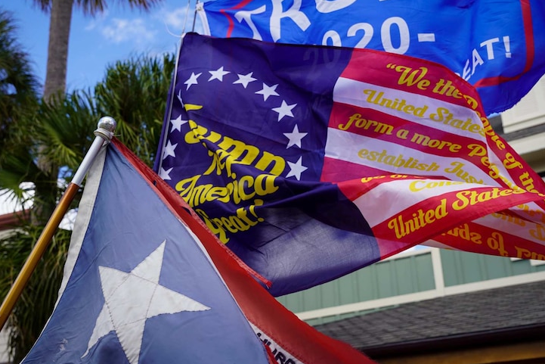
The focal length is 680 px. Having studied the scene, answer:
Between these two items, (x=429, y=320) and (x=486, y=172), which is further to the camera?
(x=429, y=320)

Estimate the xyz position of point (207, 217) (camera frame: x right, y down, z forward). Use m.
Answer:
(-0.44, 0.24, 4.51)

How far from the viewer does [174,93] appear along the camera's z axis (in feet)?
17.1

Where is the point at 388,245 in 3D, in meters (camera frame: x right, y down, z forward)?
(0.68, 0.37, 4.00)

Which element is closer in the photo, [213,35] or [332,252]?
[332,252]

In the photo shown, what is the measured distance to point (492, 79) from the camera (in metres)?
4.92

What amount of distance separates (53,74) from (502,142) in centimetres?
826

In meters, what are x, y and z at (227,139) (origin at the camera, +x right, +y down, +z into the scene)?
(-0.32, -0.30, 4.82)

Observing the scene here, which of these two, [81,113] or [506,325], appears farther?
[81,113]

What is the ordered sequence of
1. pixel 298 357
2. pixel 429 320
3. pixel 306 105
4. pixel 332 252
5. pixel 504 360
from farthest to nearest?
pixel 429 320 > pixel 504 360 > pixel 306 105 > pixel 332 252 > pixel 298 357

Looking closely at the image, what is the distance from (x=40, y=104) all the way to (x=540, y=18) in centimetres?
663

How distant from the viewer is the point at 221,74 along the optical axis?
509 cm

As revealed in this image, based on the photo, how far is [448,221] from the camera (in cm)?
372

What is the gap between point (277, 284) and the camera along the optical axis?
4.16 m

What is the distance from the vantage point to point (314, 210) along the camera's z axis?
4.27 metres

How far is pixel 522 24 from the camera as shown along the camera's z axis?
5009 millimetres

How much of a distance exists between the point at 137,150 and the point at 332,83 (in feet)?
13.9

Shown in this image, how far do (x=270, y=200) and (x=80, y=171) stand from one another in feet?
4.61

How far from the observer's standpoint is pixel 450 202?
377 cm

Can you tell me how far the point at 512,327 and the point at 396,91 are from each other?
3.15 meters

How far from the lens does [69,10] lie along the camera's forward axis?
11.7 meters

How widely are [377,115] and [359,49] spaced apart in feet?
1.71

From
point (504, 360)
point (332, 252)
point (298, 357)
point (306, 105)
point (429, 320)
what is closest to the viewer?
point (298, 357)
